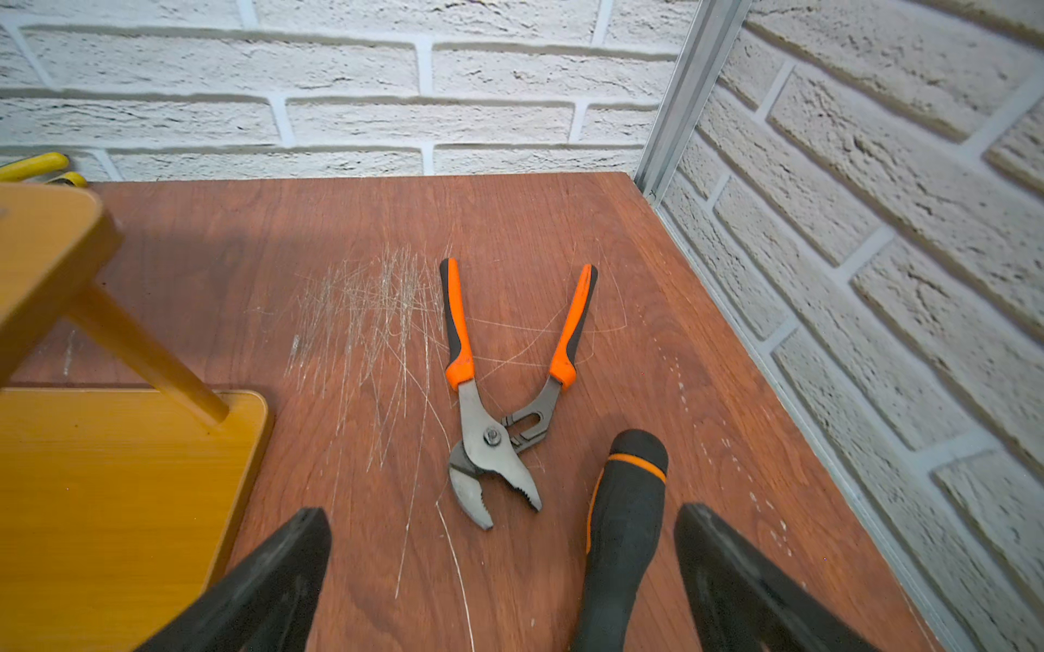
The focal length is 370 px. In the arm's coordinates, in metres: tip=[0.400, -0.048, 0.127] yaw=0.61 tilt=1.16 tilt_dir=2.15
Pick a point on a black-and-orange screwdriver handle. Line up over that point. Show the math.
Black-and-orange screwdriver handle: at (621, 525)
Spot straight below the gripper: (485, 586)
Error right in the picture: about 0.065 m
Error up in the picture: about 0.022 m
Picture right, in the arm's axes = (cos(yaw), sin(yaw)) = (cos(0.61), sin(0.61)) = (0.820, 0.573)
Picture up, in the arm's axes = (-sin(yaw), cos(yaw)) = (-0.573, 0.820)
Move = error right * picture right + error up * picture up = 0.065 * (0.820, 0.573) + 0.022 * (-0.573, 0.820) = (0.041, 0.055) m
Target = tip + move = (0.400, -0.048) + (0.041, 0.055) = (0.441, 0.007) m
Length of the move = sqrt(0.041^2 + 0.055^2) = 0.069 m
Lined up already (within 0.02 m)? 0.069 >= 0.02, so no
